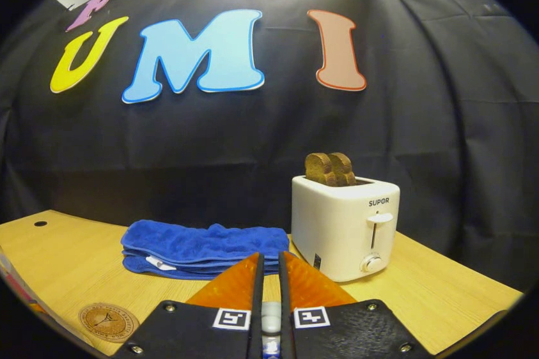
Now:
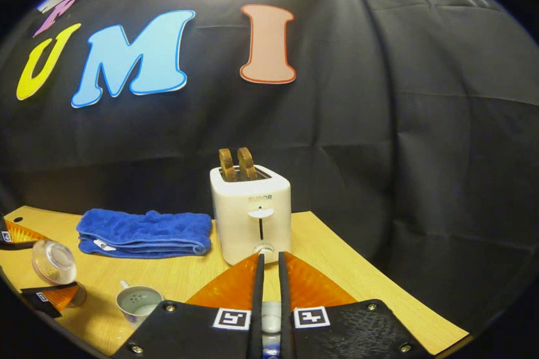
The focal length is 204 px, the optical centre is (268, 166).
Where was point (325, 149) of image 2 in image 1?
[397, 159]
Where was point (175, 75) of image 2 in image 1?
[251, 73]
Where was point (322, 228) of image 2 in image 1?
[403, 238]
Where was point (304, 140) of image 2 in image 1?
[379, 149]
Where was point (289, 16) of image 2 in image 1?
[351, 24]
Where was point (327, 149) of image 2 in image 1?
[400, 158]
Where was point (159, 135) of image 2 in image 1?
[231, 137]
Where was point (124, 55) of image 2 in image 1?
[188, 50]
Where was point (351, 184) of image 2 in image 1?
[423, 194]
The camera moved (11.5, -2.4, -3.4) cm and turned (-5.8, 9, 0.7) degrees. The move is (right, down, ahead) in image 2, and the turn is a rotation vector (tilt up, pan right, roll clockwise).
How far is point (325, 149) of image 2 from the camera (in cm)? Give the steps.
Same point in image 1: (397, 159)
Lens distortion: too large to triangulate
Depth by eye ~ 55.4 cm
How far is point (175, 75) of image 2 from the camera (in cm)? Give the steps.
Same point in image 1: (251, 73)
Lens distortion: too large to triangulate
Depth by eye ~ 40.9 cm
